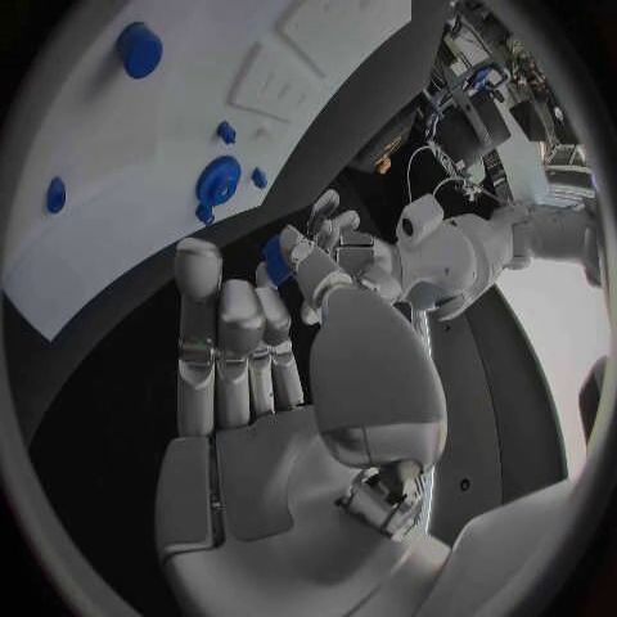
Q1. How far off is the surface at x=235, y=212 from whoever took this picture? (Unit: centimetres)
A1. 27.8

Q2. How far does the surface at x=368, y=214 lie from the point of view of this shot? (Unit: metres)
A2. 2.412

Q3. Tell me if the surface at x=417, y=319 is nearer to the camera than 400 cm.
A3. yes

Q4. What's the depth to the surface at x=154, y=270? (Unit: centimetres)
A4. 20.1

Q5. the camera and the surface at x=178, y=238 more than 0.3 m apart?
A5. no

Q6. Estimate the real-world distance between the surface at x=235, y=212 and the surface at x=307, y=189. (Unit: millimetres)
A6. 317

